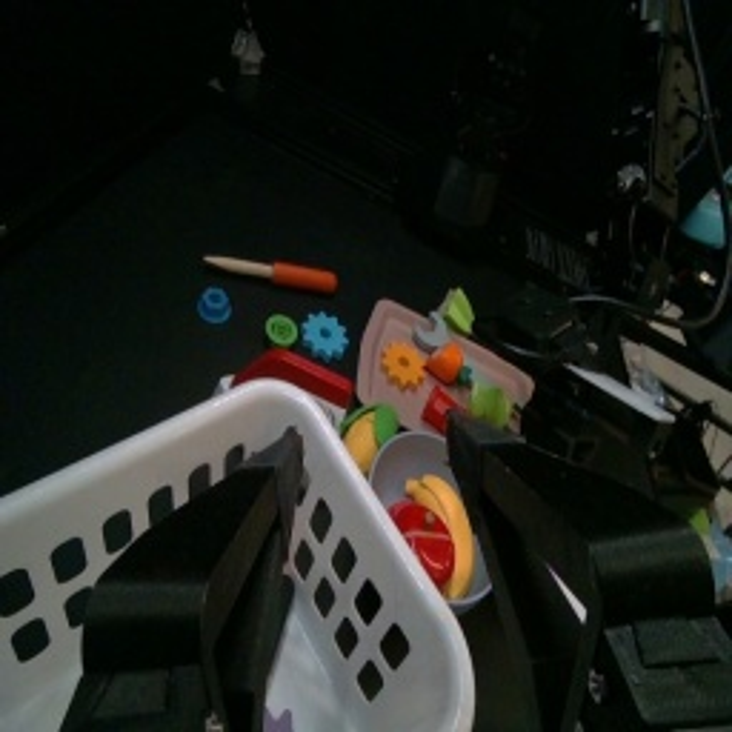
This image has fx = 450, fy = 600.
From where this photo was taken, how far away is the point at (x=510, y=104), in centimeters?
60.1
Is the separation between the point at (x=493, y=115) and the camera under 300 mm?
no
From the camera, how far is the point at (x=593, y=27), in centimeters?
68.6
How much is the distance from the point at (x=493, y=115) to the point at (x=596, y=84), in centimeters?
25.1
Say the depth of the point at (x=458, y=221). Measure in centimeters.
65.0
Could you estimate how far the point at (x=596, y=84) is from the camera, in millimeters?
720
